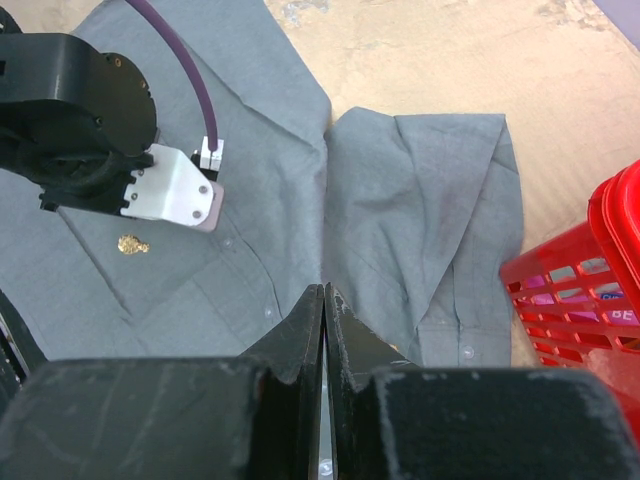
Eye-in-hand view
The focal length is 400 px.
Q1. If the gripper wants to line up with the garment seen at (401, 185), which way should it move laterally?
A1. right

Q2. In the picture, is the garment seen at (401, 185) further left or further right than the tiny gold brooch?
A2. right

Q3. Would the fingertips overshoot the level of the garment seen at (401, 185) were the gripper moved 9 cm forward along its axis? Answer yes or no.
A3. no

